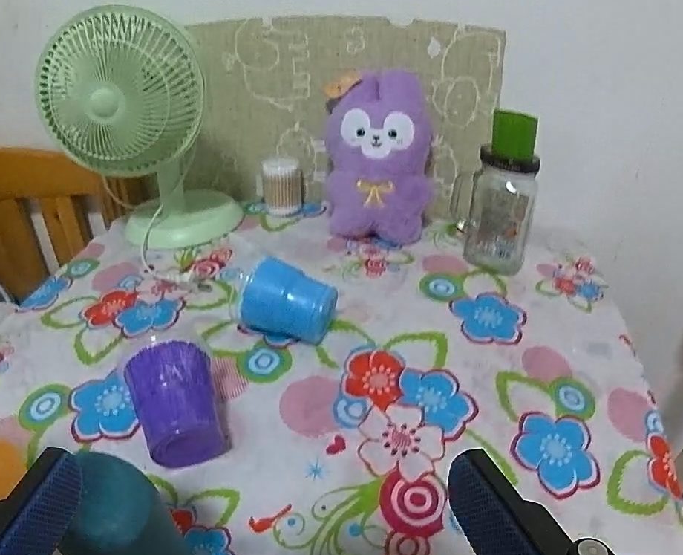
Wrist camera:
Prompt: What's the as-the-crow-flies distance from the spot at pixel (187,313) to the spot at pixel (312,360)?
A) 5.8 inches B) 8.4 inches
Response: A

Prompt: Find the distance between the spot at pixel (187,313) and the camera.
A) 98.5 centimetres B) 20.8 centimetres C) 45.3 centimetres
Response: C

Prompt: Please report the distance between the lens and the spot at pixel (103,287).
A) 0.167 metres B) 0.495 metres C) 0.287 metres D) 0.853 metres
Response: B

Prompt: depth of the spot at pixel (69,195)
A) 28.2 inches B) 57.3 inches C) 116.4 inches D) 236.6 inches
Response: A

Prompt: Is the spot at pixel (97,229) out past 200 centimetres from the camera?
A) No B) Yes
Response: A

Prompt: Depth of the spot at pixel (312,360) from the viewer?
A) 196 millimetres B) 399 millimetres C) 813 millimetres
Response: B

